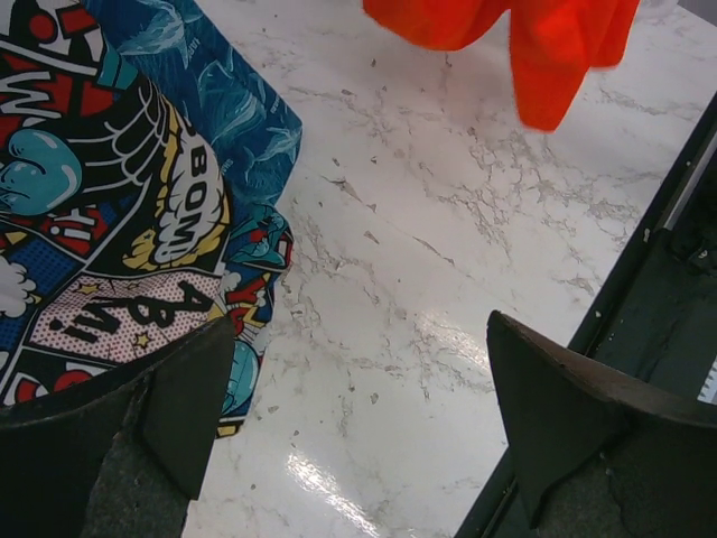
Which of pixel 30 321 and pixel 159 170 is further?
pixel 30 321

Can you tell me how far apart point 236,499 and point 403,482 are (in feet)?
0.536

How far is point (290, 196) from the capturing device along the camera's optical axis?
1.671 feet

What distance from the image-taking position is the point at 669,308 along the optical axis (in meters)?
0.489

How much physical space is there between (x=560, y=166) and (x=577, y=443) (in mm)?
517

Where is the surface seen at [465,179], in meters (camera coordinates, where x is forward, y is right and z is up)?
(0.524, 0.120, 0.108)

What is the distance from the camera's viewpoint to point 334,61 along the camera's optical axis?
0.562 meters

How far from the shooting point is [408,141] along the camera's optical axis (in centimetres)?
53.5

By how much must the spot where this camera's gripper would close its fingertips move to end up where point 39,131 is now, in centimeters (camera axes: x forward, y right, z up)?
(6.6, -15.9, 8.7)

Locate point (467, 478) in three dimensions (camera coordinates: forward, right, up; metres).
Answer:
(0.437, 0.103, -0.208)

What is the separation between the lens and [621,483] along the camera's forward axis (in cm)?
7.1

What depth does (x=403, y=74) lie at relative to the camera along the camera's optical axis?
561mm

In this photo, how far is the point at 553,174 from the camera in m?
0.531

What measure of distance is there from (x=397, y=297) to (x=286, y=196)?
0.568 feet

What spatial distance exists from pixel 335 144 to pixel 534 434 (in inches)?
18.57

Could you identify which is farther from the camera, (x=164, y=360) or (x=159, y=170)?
(x=159, y=170)

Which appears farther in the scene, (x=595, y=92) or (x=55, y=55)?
(x=595, y=92)

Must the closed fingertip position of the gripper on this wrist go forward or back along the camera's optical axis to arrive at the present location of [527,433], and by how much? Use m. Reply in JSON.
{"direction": "back", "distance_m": 0.038}

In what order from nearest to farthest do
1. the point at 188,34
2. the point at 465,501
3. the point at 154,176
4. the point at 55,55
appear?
1. the point at 55,55
2. the point at 154,176
3. the point at 188,34
4. the point at 465,501

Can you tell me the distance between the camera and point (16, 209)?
256 millimetres

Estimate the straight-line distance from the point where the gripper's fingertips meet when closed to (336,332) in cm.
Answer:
32.5

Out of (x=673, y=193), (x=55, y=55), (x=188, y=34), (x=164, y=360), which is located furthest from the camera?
(x=673, y=193)

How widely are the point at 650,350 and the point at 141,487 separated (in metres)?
0.528

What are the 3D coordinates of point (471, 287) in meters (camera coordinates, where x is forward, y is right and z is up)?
(0.489, 0.118, -0.019)

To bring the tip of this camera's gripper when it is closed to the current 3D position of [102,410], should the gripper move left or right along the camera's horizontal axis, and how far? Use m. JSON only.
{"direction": "left", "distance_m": 0.045}

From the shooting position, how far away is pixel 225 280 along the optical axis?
44.4cm

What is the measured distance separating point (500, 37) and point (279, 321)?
0.470m
